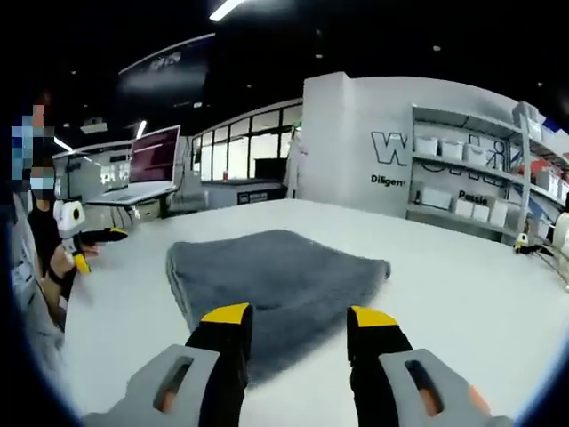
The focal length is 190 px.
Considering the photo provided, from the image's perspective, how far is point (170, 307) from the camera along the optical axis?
0.689ft

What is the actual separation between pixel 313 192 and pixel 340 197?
42.2 cm

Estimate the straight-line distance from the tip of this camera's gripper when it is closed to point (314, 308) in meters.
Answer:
0.130

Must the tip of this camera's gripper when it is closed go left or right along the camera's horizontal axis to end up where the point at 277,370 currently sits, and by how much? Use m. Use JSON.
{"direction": "left", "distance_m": 0.029}

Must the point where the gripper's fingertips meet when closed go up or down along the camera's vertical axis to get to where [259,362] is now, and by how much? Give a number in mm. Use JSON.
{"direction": "down", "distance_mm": 85}

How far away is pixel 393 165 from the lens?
7.303 feet

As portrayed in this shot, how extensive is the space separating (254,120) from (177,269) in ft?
15.516

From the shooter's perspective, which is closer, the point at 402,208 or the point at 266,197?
the point at 402,208

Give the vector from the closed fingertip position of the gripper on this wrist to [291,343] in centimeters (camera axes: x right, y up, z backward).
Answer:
(-1.6, -7.9, -4.9)

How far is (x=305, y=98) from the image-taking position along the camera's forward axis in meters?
2.542

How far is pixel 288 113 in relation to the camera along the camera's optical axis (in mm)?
3533

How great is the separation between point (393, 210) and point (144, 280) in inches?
104.35

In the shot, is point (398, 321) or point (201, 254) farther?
point (201, 254)

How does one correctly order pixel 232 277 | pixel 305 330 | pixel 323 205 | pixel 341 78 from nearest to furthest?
pixel 305 330
pixel 232 277
pixel 323 205
pixel 341 78

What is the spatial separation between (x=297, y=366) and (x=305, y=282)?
0.161 m

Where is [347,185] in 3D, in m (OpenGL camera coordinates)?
(0.754, 0.538, -2.660)

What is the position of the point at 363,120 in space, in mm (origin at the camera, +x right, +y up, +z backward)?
(972, 1466, -2308)

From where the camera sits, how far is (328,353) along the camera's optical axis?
170 mm

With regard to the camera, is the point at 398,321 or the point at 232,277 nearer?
the point at 398,321

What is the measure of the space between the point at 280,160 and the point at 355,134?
1762 mm

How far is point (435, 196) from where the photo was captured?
5.593 feet

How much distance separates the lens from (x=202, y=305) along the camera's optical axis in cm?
21.9

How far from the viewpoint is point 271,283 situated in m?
0.297

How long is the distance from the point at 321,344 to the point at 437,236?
68.2 centimetres

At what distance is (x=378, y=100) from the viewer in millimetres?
2100

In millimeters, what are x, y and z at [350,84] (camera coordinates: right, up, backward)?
(839, 2099, -2227)

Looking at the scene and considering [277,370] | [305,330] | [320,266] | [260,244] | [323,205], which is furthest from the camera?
[323,205]
